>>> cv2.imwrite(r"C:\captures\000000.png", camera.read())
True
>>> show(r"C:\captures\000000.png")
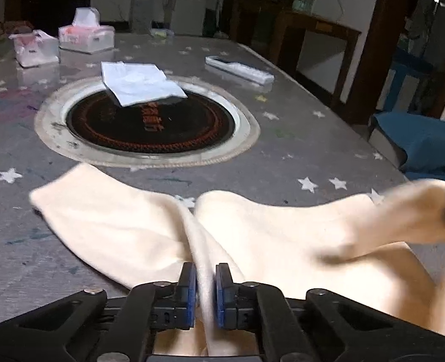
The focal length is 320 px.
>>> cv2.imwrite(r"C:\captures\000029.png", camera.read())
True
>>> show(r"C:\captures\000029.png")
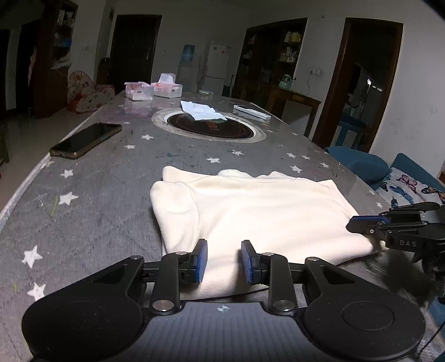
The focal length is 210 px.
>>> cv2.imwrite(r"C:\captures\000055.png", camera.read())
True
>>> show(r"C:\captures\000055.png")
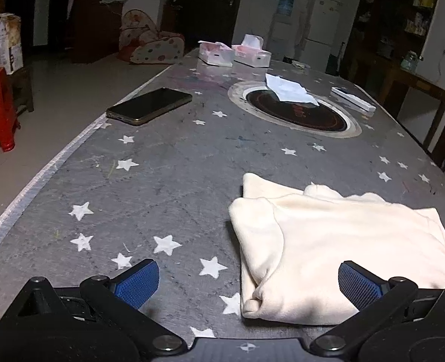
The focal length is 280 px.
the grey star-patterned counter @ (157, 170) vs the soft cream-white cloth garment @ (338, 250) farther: the grey star-patterned counter
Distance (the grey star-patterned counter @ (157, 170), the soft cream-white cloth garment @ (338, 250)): 21.3 centimetres
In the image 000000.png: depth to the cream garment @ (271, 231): 25.0 centimetres
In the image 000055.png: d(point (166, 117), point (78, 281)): 31.4 centimetres
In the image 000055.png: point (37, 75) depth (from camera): 267.2 centimetres
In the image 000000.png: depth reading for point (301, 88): 65.2 centimetres
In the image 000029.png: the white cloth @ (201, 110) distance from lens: 63.7 centimetres
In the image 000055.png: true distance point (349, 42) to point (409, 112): 229.1 centimetres
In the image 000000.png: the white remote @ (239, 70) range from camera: 62.9 centimetres
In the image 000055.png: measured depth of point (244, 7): 411.3 centimetres
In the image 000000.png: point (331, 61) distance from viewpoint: 251.2 centimetres
